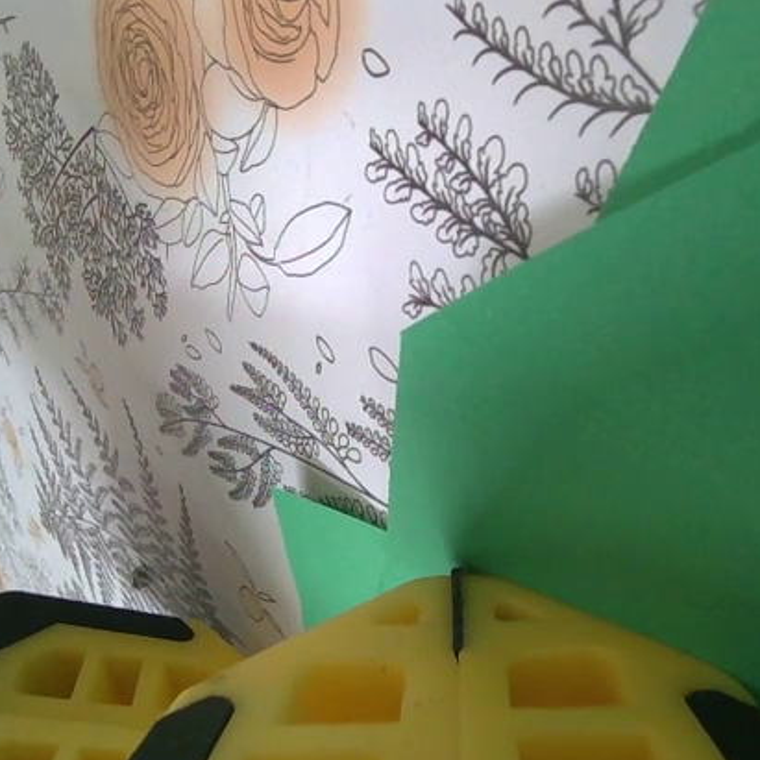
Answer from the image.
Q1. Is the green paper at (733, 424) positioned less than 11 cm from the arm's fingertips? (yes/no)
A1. yes

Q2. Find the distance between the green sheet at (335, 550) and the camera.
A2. 11.5 cm

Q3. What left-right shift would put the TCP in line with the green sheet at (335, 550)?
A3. 1.9 cm left

